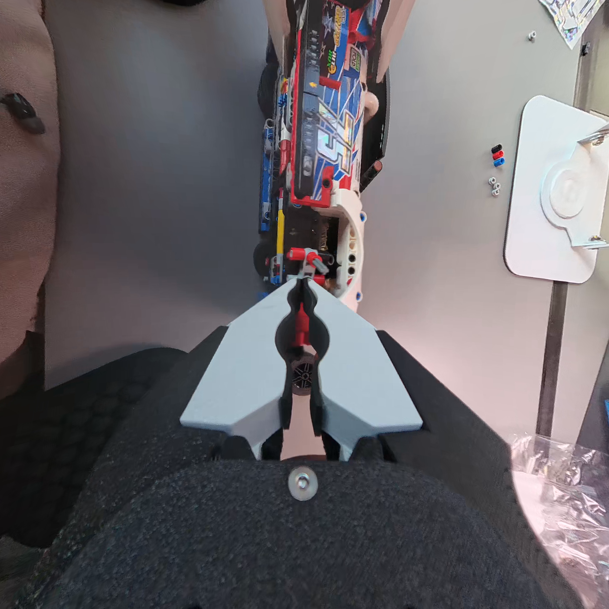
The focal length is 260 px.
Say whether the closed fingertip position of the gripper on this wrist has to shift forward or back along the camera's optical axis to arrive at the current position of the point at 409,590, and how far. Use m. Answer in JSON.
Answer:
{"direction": "back", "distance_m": 0.115}

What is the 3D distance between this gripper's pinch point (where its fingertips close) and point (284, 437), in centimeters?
20.0

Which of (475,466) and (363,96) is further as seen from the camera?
(363,96)

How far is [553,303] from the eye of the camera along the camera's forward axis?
1.183 ft

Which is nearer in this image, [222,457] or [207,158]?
[222,457]

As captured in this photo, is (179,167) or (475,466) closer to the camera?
(475,466)

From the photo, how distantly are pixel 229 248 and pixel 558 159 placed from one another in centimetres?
44.1

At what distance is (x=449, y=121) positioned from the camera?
29.7 cm

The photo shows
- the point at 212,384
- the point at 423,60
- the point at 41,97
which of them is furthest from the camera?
the point at 423,60

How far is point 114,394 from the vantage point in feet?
0.697

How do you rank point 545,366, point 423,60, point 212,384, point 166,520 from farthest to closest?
point 545,366, point 423,60, point 212,384, point 166,520

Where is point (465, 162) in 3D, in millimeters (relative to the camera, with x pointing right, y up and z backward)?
(193, 170, -306)

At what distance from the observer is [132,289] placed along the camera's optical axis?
0.228 meters

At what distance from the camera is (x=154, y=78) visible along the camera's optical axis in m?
0.220

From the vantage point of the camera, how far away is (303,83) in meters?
0.134

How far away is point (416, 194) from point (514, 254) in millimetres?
161

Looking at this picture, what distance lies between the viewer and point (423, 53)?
28.2 centimetres

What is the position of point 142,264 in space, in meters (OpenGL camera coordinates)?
(-0.145, 0.036, -0.228)

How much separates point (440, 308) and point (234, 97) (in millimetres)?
313

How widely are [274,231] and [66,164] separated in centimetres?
18.5

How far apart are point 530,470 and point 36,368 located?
0.584 metres

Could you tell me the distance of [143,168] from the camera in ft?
0.732

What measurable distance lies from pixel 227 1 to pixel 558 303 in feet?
1.724

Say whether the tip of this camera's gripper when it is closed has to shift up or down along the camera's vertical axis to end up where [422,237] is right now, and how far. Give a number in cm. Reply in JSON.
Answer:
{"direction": "up", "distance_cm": 6.4}

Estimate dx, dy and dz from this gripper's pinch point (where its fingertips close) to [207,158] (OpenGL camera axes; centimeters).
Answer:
(-8.9, 12.0, -8.3)

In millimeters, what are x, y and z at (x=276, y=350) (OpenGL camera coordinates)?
(-9, -15, -86)

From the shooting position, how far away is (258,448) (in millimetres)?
77
